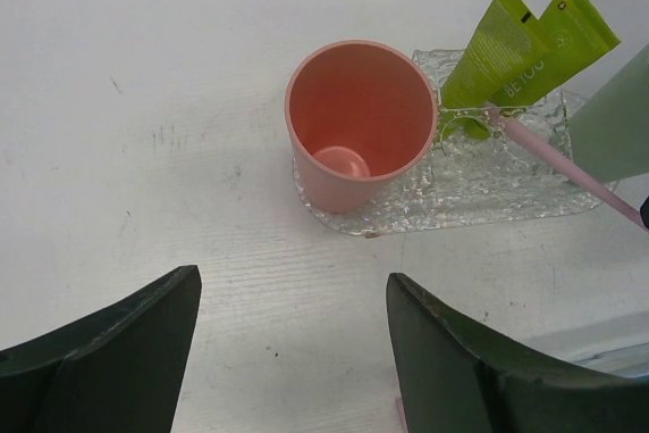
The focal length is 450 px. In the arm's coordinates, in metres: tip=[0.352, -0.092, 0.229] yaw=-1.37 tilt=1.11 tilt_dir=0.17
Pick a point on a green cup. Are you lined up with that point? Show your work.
Green cup: at (620, 132)
Where the gripper would land if lowered straight down: (286, 310)
Offset right in the picture ≈ 0.224 m
Offset up in the picture ≈ 0.117 m
Picture right, in the arm's axes = (cos(yaw), sin(yaw)) = (cos(-1.37), sin(-1.37)) = (0.199, -0.980)
Picture up, in the arm's axes = (-sin(yaw), cos(yaw)) = (0.980, 0.199)
Move = offset right × picture right + offset up × picture up = 0.224 × (0.199, -0.980) + 0.117 × (0.980, 0.199) = (0.159, -0.196) m
Goal = tip + move = (0.352, -0.092) + (0.159, -0.196) = (0.511, -0.288) m
Distance to move = √(0.159² + (-0.196)²) = 0.252 m
Lined up (within 0.02 m)? 0.252 ≥ 0.02, so no
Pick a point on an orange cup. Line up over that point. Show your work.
Orange cup: at (360, 101)
Where the gripper would land if lowered straight down: (286, 310)
Offset right in the picture ≈ 0.048 m
Offset up in the picture ≈ 0.141 m
Picture right, in the arm's axes = (cos(yaw), sin(yaw)) = (cos(-1.37), sin(-1.37)) = (0.199, -0.980)
Picture up, in the arm's axes = (-sin(yaw), cos(yaw)) = (0.980, 0.199)
Move = offset right × picture right + offset up × picture up = 0.048 × (0.199, -0.980) + 0.141 × (0.980, 0.199) = (0.148, -0.019) m
Goal = tip + move = (0.352, -0.092) + (0.148, -0.019) = (0.500, -0.111) m
Distance to move = √(0.148² + (-0.019)²) = 0.149 m
Lined up to begin with (within 0.02 m)? 0.149 ≥ 0.02, so no
